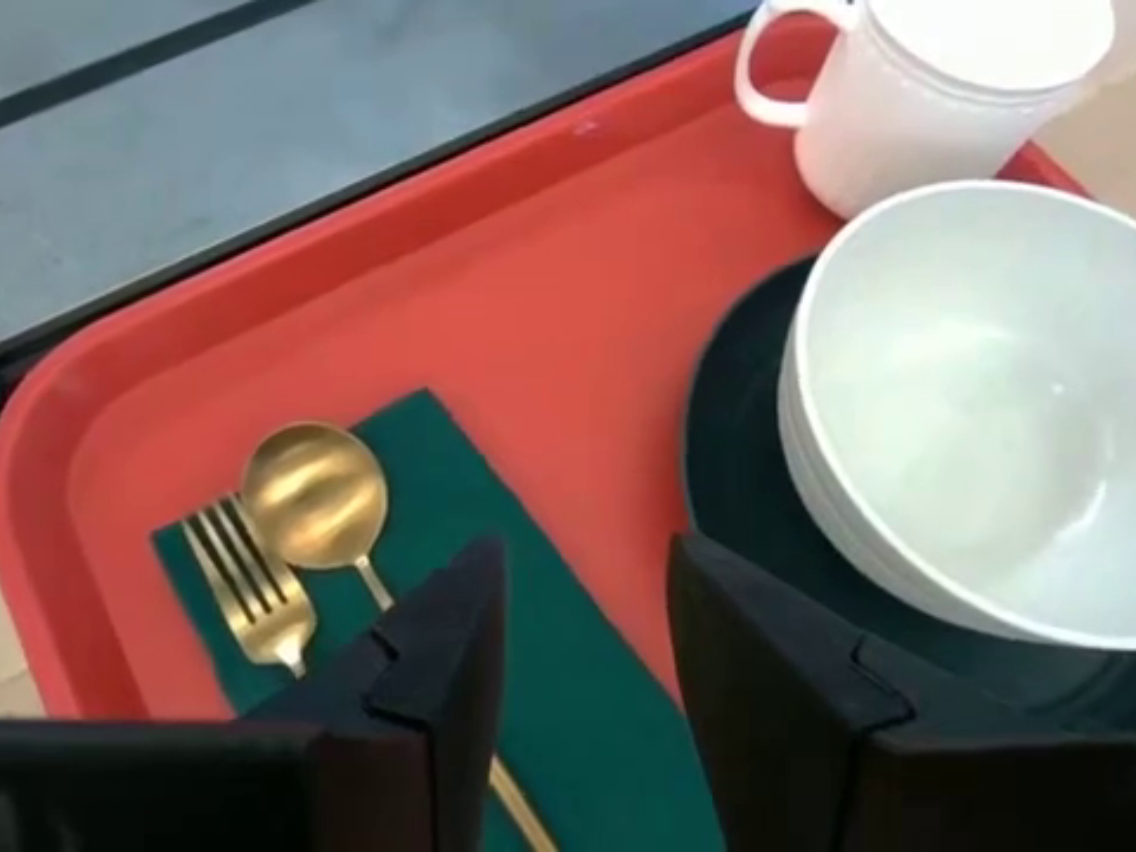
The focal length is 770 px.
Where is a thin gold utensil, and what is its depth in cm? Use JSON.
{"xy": [252, 578], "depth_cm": 26.9}
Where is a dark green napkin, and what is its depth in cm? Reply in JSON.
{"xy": [597, 749], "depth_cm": 25.5}
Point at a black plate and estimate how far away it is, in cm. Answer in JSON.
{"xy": [1092, 689], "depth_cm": 25.2}
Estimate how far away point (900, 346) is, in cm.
27.9
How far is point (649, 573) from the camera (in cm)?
28.4
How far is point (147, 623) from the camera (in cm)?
27.7
